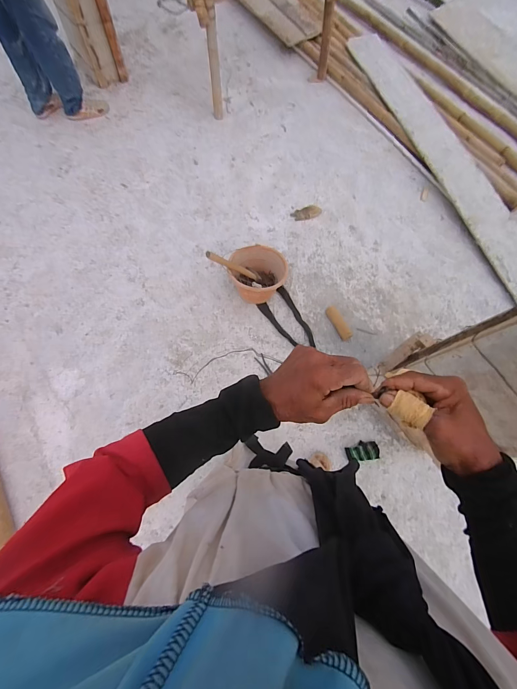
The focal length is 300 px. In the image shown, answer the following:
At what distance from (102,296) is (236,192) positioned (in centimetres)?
112.5

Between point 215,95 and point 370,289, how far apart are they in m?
1.91

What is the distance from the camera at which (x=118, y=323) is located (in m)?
1.66

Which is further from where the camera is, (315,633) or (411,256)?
(411,256)

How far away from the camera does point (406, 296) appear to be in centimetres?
184.3

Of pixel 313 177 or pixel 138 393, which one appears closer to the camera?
pixel 138 393

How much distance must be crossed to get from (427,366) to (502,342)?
27.9 centimetres

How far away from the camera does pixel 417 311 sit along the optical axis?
180.1 cm

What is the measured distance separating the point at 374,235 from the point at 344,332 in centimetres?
77.9

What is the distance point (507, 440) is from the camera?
844 mm

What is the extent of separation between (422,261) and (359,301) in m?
0.59

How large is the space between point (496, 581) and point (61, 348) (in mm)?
1862

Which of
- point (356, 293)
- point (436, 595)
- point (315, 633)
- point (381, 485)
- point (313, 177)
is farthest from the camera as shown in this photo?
point (313, 177)

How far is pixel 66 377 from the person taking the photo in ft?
5.15

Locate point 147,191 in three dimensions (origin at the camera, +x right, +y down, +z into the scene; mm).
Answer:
(-741, -1025, 2004)

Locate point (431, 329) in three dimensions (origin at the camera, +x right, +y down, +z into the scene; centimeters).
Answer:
(101.5, -9.1, 175.7)

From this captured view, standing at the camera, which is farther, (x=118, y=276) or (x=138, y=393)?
(x=118, y=276)

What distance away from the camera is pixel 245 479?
1.372 ft

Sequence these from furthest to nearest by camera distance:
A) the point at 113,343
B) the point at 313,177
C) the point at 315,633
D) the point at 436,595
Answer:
the point at 313,177 → the point at 113,343 → the point at 436,595 → the point at 315,633

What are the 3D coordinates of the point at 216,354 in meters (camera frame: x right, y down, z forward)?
(-0.223, 0.052, 1.600)

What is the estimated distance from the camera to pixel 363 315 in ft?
5.75

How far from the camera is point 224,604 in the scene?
14.9 centimetres

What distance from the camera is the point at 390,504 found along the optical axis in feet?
4.59
